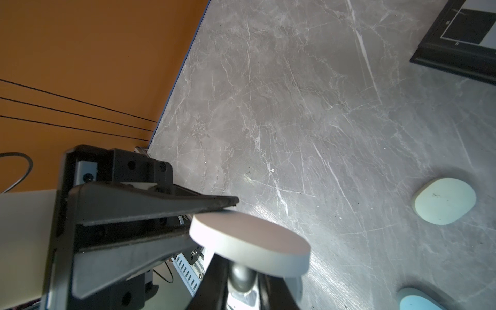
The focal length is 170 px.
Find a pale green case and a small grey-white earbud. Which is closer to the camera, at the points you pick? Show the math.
Pale green case: at (444, 199), depth ≈ 21.0 cm
Small grey-white earbud: at (240, 278), depth ≈ 7.3 cm
Comparison: 7.3 < 21.0
Closer: small grey-white earbud
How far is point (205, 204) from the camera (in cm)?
8.6
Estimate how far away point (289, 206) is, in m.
0.33
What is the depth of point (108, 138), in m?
0.53
